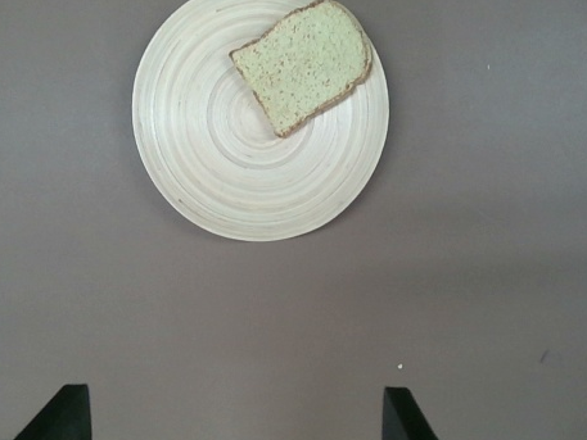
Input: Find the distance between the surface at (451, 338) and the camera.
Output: Close to 66.3 cm.
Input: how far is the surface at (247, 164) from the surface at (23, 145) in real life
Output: Estimated: 29.2 cm.
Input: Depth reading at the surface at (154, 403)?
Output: That's 67.0 cm.
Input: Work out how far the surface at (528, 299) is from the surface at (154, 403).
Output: It's about 51.7 cm.
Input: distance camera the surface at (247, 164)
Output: I'd estimate 62.3 cm.
